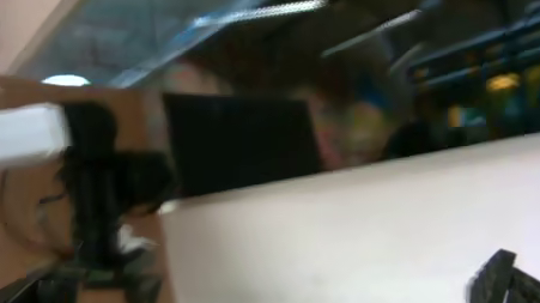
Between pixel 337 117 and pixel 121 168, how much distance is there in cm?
304.7

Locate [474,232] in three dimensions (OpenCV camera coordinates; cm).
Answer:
(32.5, 12.9, 63.0)

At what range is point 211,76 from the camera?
3.584m

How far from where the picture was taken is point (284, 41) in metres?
3.636

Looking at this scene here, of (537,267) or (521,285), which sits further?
(537,267)

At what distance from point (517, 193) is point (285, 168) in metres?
1.053

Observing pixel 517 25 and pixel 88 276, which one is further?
pixel 517 25

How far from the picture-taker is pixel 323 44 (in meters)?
3.475

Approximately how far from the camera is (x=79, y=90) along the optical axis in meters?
1.002

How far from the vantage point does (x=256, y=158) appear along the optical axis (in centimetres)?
149.3

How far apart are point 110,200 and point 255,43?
132.99 inches

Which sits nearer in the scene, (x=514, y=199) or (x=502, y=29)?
(x=514, y=199)

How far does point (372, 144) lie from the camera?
330.3 centimetres

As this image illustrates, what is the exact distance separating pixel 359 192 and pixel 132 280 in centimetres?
47.0

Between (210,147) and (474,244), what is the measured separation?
90.7 cm

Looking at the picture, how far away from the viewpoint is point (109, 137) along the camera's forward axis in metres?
0.443

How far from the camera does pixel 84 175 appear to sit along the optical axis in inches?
16.92

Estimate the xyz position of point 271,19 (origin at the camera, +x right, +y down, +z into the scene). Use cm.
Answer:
(0.7, -119.6, 352.1)

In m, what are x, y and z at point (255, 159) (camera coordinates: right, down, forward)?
(-0.057, 0.032, 1.490)

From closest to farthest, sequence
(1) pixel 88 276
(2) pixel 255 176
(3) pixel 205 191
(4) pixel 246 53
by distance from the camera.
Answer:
(1) pixel 88 276 < (3) pixel 205 191 < (2) pixel 255 176 < (4) pixel 246 53

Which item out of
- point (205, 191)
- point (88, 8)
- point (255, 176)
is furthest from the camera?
point (88, 8)

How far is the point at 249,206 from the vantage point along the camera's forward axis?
957 mm

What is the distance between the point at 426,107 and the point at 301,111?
64.67 inches
